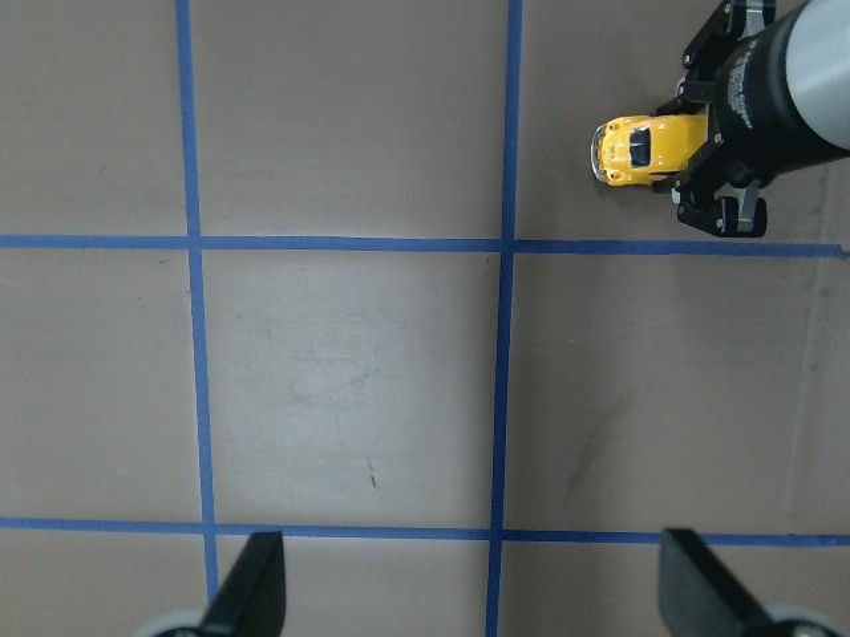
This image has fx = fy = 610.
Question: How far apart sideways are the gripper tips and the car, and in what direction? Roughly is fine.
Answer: right: 12cm

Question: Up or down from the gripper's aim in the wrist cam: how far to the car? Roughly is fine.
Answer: up: 14cm

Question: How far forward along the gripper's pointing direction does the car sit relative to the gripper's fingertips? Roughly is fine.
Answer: 25cm

